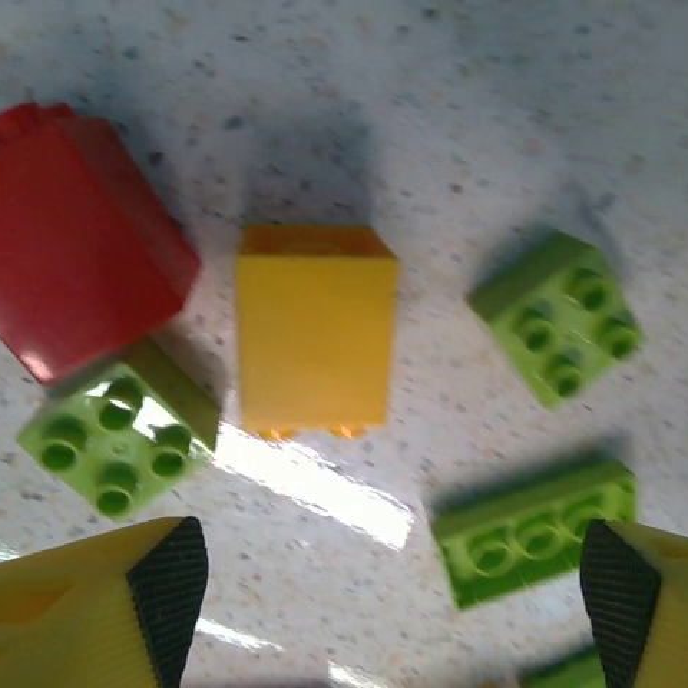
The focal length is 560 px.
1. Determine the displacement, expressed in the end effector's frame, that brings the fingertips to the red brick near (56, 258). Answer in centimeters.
left by 6.0, then up by 4.2, then forward by 2.5
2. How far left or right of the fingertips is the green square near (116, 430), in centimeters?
left by 6.0
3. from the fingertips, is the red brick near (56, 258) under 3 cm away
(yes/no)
No.
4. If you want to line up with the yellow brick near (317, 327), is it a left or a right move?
left
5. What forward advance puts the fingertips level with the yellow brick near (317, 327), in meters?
0.032
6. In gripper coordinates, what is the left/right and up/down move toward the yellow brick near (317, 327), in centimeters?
left by 1.5, then up by 2.5
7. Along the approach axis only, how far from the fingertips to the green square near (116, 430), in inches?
1.2
